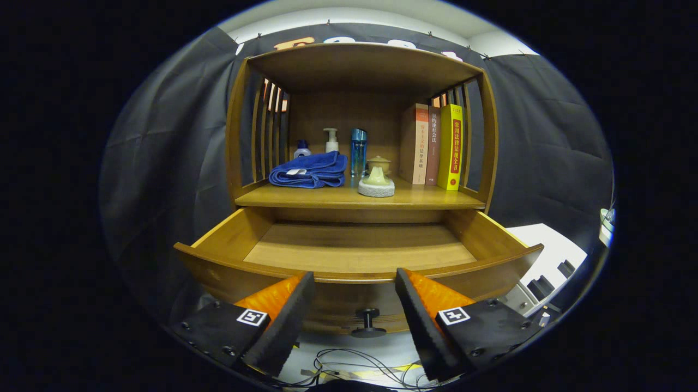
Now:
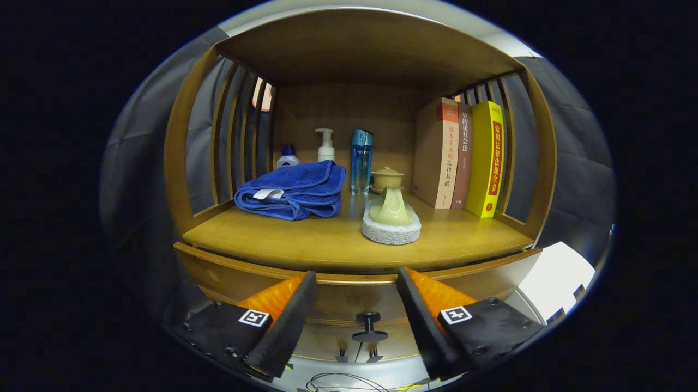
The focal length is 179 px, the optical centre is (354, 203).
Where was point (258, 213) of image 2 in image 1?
[287, 185]
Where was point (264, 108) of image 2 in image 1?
[283, 111]
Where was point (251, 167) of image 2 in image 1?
[275, 158]
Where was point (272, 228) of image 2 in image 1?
[301, 192]
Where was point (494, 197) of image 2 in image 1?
[456, 174]
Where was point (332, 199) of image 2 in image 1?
[339, 175]
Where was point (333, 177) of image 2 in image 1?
[339, 162]
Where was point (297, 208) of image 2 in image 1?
[317, 180]
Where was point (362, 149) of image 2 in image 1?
[359, 143]
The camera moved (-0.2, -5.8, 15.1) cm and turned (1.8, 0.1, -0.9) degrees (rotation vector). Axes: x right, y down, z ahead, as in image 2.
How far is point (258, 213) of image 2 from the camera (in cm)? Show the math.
In image 1: (287, 185)
Lens distortion: too large to triangulate
Depth by eye ≈ 27.0 cm
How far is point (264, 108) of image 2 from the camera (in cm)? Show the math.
In image 1: (283, 111)
Lens distortion: too large to triangulate
Depth by eye ≈ 37.6 cm
